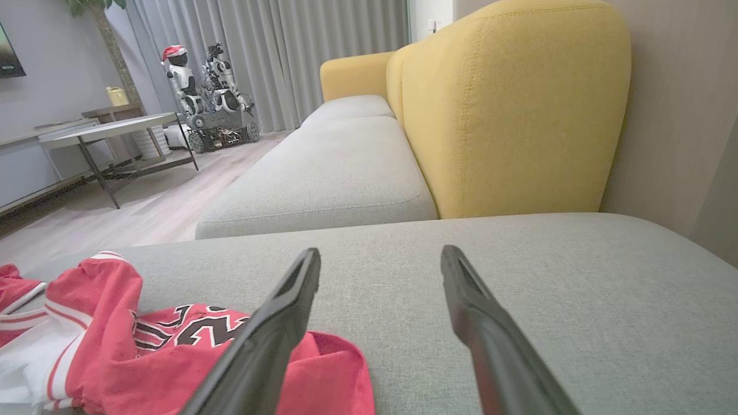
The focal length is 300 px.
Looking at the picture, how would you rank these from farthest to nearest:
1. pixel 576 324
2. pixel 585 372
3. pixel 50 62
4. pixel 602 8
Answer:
1. pixel 50 62
2. pixel 602 8
3. pixel 576 324
4. pixel 585 372

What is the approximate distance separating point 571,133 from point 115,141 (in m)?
3.572

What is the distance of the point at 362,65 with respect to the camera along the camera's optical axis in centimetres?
274.9

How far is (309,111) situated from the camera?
3.767 m

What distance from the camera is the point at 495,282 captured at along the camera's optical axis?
308 millimetres

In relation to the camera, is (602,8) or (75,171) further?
(75,171)

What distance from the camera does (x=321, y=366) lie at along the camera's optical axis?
0.205m

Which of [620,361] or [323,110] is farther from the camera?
[323,110]

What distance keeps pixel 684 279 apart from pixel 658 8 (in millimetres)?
448

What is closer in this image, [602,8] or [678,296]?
[678,296]

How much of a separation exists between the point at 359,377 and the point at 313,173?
0.619 m

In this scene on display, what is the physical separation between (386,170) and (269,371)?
0.731 m

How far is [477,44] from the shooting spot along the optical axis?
50.3cm

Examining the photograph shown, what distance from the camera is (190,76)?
133.20 inches

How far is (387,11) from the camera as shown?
3.364 metres

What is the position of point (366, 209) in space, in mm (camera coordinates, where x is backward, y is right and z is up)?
(-652, -6, -4)

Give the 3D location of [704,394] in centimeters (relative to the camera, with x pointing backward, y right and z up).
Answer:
(-18.2, 23.9, -13.2)

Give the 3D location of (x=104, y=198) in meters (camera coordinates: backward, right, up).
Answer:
(-2.125, -1.883, 0.063)

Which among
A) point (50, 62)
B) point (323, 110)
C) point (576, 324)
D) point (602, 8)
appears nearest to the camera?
point (576, 324)

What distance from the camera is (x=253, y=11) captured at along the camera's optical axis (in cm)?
337.7

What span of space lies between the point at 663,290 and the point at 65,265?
828mm

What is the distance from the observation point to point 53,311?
0.920 feet

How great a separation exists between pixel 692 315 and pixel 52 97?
371.6 centimetres
